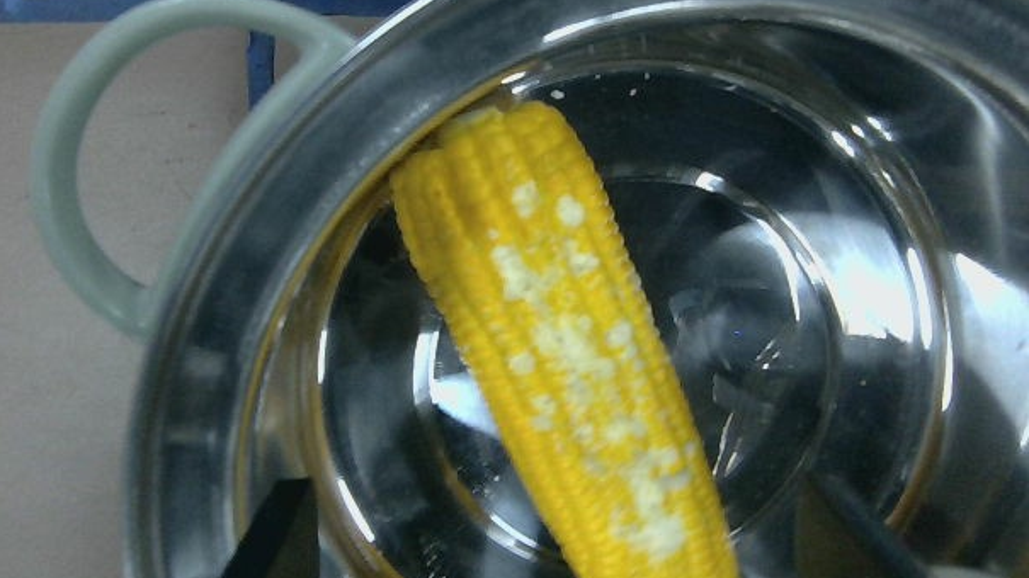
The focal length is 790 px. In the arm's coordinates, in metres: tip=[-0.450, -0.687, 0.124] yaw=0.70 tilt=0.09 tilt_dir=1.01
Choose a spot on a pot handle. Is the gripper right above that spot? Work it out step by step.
Pot handle: at (104, 286)
Spot straight below the gripper: (529, 436)
Error right in the image: about -0.084 m
Error up in the image: about 0.046 m
Image right, in the arm's axes = (cos(yaw), sin(yaw)) = (cos(0.70), sin(0.70)) = (0.765, 0.644)
Image up, in the arm's axes = (-sin(yaw), cos(yaw)) = (-0.644, 0.765)
Move = error right * image right + error up * image up = -0.084 * (0.765, 0.644) + 0.046 * (-0.644, 0.765) = (-0.094, -0.019) m
Target = tip + move = (-0.450, -0.687) + (-0.094, -0.019) = (-0.544, -0.706) m
Length of the move = sqrt((-0.094)^2 + (-0.019)^2) = 0.096 m
Lined up (within 0.02 m)? 0.096 >= 0.02, so no
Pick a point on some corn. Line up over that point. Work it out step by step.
Corn: at (505, 216)
Spot straight below the gripper: (529, 436)
Error right in the image: about -0.005 m
Error up in the image: about 0.054 m
Image right, in the arm's axes = (cos(yaw), sin(yaw)) = (cos(0.70), sin(0.70)) = (0.765, 0.644)
Image up, in the arm's axes = (-sin(yaw), cos(yaw)) = (-0.644, 0.765)
Move = error right * image right + error up * image up = -0.005 * (0.765, 0.644) + 0.054 * (-0.644, 0.765) = (-0.039, 0.038) m
Target = tip + move = (-0.450, -0.687) + (-0.039, 0.038) = (-0.489, -0.649) m
Length of the move = sqrt((-0.039)^2 + 0.038^2) = 0.054 m
Lined up to begin with (within 0.02 m)? 0.054 >= 0.02, so no
